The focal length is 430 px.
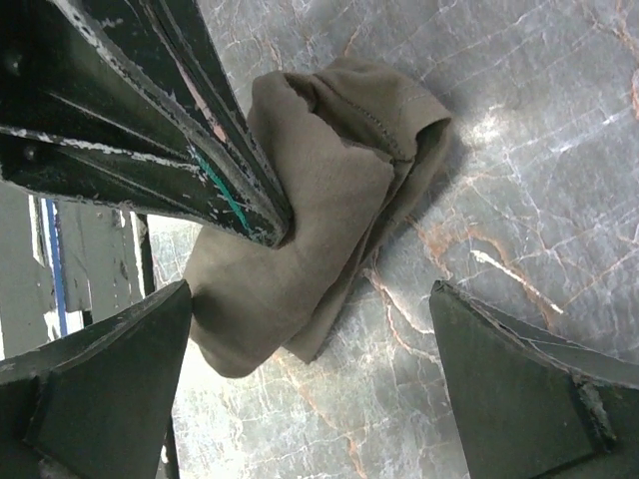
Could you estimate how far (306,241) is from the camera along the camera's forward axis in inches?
5.36

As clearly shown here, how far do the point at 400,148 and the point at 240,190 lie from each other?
0.06 m

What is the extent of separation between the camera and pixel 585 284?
136 mm

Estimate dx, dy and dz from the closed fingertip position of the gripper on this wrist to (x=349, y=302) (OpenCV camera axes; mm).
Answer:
(15, 7, 19)

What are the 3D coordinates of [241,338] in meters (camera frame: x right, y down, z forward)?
(-0.027, 0.034, 0.149)

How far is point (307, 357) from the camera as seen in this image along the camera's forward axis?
170 millimetres

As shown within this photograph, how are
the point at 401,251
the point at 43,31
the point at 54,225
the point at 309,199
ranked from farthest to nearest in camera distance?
the point at 54,225 → the point at 401,251 → the point at 309,199 → the point at 43,31

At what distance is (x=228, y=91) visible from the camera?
0.374ft

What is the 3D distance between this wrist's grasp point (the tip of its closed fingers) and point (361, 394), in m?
0.05

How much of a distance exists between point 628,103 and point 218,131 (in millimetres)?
122

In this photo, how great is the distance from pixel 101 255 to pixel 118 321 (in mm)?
137

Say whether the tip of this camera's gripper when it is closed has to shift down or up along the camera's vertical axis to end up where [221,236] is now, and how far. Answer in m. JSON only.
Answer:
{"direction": "up", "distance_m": 0.018}

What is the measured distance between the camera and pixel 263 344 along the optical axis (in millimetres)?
149

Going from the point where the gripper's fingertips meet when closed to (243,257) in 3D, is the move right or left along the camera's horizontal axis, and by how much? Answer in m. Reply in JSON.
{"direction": "left", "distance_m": 0.023}

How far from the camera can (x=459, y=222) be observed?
0.15 meters

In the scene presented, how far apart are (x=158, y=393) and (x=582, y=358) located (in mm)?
101

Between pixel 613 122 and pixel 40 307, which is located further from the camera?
pixel 40 307

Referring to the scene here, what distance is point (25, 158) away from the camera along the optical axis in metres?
0.12

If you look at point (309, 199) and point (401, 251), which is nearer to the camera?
point (309, 199)

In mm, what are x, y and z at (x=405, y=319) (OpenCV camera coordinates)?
(32, 30, 159)

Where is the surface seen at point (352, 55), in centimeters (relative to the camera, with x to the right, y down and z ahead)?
(1.3, -7.1, 16.6)

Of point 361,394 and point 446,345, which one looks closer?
point 446,345

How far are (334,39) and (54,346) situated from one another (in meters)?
0.14

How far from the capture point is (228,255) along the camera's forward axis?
5.80 inches

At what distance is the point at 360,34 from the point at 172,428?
195mm

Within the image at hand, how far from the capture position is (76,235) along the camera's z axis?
0.755 ft

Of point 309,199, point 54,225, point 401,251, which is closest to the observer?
point 309,199
